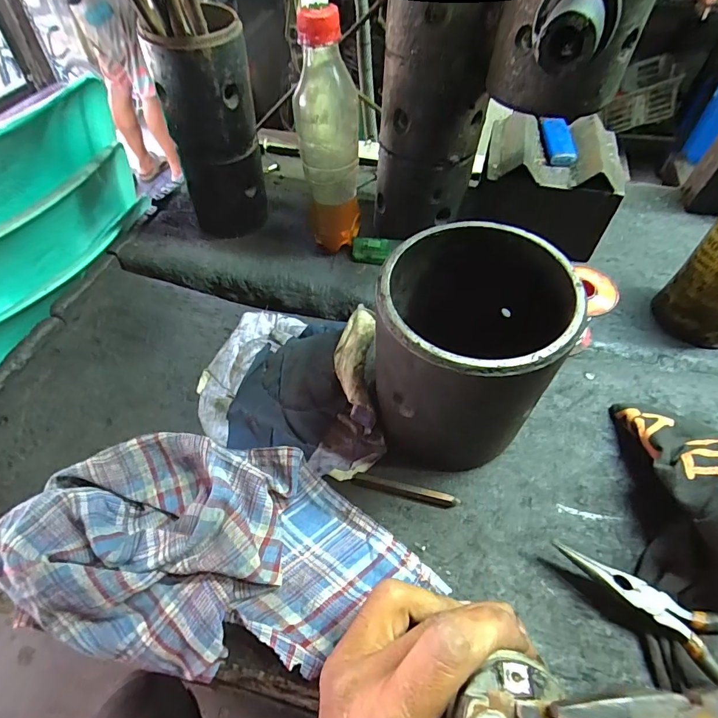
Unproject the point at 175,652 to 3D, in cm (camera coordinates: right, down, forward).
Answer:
(-10.6, 16.9, 23.2)

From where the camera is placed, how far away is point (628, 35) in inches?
11.12

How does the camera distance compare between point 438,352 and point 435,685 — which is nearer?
point 435,685

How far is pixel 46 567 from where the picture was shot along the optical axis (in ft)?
0.743

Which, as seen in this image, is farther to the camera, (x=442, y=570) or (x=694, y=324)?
(x=694, y=324)

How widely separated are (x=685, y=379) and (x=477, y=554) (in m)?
0.235

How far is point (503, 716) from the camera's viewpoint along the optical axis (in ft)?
0.466

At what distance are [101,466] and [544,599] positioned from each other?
0.960 ft

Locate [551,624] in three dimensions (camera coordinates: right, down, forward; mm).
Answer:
(114, 158, 246)

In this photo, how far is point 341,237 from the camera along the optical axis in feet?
1.458

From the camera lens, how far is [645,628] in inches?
9.45

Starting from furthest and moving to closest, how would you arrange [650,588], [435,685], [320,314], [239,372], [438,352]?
[320,314] > [239,372] > [650,588] > [438,352] > [435,685]

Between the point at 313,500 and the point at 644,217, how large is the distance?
1.582 ft

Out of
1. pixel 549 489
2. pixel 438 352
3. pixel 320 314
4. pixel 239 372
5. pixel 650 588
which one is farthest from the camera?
pixel 320 314

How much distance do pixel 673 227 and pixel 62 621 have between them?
648mm

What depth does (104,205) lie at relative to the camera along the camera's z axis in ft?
1.652

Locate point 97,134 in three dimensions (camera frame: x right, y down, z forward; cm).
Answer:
(-28.7, -24.3, 48.2)

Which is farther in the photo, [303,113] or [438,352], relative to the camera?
[303,113]

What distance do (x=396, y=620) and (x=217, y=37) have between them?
414mm

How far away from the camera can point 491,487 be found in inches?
11.94

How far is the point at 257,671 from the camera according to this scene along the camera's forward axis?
0.810 feet

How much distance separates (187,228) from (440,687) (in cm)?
47.7

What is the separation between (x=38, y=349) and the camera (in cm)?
36.2
